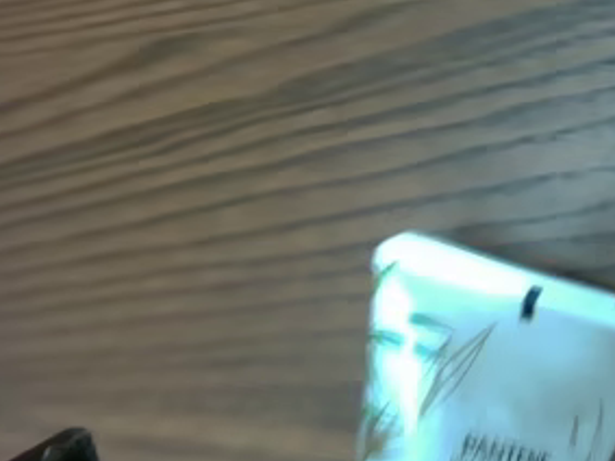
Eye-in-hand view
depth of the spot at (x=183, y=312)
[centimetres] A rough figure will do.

23 cm

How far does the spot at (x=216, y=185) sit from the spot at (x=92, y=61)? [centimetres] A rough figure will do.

7 cm

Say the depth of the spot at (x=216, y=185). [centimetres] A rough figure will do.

23 cm

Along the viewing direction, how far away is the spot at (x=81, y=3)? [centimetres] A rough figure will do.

26 cm

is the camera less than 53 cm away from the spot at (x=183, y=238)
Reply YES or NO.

YES

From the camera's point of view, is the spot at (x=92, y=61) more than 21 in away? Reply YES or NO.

NO

